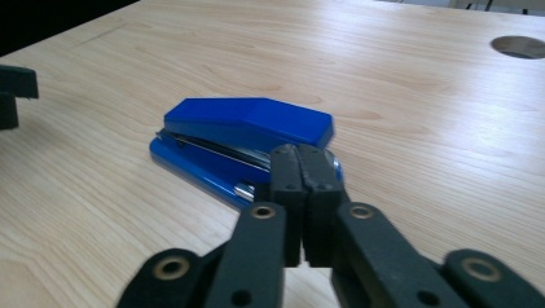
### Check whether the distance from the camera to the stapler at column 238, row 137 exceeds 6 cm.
yes

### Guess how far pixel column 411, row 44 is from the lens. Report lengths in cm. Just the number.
29.4

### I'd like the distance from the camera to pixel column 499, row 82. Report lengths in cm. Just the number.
23.5

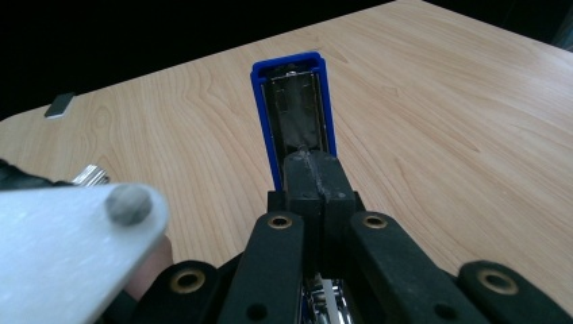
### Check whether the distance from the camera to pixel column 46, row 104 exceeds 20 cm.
yes

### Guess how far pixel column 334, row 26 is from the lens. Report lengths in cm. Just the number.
41.7

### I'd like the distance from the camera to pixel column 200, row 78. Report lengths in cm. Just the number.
35.5

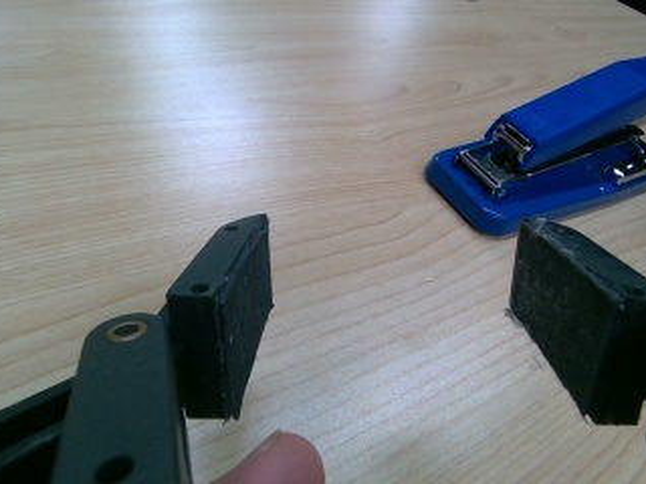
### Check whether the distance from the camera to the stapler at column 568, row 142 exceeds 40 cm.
no

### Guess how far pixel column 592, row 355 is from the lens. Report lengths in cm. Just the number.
6.9

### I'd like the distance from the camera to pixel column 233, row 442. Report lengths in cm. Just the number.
11.0

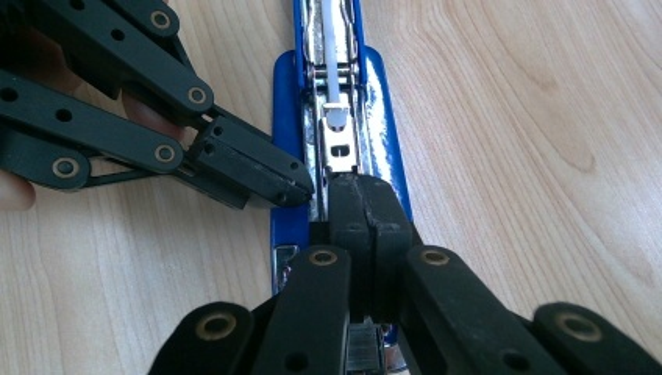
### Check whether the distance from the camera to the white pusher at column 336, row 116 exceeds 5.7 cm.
yes

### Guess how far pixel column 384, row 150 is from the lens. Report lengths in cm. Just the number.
13.8

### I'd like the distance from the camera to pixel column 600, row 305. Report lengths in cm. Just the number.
13.8

